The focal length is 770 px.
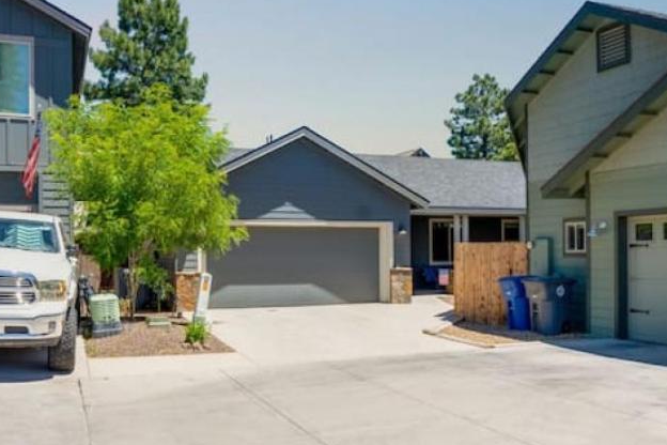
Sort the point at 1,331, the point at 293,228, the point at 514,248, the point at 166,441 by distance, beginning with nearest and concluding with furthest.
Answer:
the point at 166,441 < the point at 1,331 < the point at 514,248 < the point at 293,228

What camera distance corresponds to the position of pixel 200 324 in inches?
507

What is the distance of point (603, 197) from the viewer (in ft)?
46.3

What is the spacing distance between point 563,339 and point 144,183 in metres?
8.15

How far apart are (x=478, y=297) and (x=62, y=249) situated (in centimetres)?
915

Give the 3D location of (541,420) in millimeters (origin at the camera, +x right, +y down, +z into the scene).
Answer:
(2064, 1951, 7783)

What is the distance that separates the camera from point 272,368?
1121 cm

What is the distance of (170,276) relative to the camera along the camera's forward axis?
18.8 meters

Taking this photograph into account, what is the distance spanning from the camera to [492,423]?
7705 mm

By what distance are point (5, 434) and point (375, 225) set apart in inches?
576

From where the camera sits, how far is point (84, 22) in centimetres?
1620

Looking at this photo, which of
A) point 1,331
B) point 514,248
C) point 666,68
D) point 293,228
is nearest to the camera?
point 1,331

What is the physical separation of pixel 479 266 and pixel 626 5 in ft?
20.3

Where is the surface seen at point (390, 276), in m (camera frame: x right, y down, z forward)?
(1.56, 1.44, 21.19)

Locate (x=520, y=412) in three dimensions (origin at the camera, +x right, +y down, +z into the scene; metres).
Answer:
(1.94, 1.96, 8.16)

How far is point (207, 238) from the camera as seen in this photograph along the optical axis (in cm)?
1551

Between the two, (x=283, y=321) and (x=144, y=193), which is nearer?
(x=144, y=193)

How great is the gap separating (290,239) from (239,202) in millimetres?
1700

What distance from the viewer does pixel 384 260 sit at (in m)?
21.3

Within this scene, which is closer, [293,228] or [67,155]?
[67,155]

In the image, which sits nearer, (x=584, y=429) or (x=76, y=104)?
(x=584, y=429)

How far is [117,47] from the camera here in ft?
116

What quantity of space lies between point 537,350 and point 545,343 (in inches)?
33.0
